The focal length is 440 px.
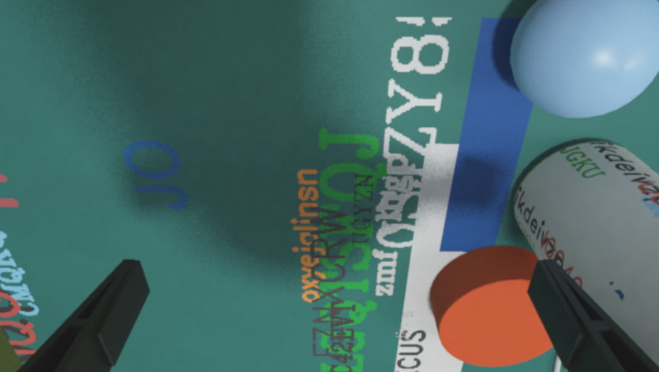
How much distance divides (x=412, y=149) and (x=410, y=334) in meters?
0.118

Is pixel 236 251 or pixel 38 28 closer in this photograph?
pixel 38 28

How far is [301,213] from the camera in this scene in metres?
0.201

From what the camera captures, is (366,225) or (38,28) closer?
(38,28)

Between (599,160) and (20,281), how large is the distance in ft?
0.897

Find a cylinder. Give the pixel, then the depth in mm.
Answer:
(488,307), 200 mm

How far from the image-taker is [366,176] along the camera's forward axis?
0.190 meters

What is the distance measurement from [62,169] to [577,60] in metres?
0.198

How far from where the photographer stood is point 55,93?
0.170 metres

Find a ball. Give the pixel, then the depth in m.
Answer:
(587, 53), 0.121 m

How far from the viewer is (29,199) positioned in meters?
0.197

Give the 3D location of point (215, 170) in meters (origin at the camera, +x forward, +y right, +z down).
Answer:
(0.188, -0.049, -0.007)

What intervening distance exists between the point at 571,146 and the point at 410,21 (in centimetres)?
8.3

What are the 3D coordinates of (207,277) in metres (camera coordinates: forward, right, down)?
(0.223, -0.062, 0.047)

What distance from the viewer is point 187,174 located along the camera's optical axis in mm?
190

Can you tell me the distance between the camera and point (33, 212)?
201mm

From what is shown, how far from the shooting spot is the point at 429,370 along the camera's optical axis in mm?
263

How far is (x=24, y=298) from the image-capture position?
0.231 m

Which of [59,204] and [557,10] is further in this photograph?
[59,204]
